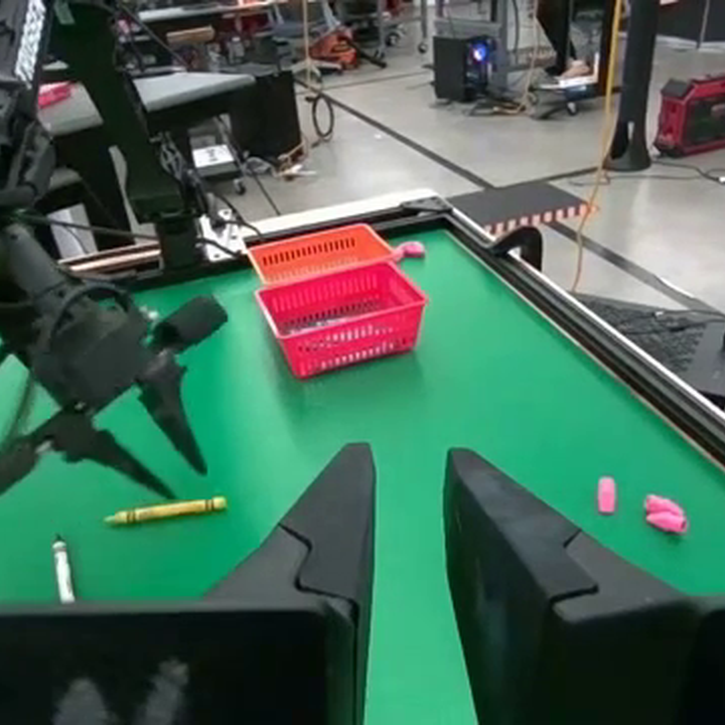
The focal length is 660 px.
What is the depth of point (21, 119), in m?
0.389
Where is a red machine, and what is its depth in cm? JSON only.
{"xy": [705, 113], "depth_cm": 339.6}
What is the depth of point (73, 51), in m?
0.615
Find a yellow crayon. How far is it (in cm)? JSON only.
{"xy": [141, 514], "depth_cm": 49.8}
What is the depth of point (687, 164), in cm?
331.5
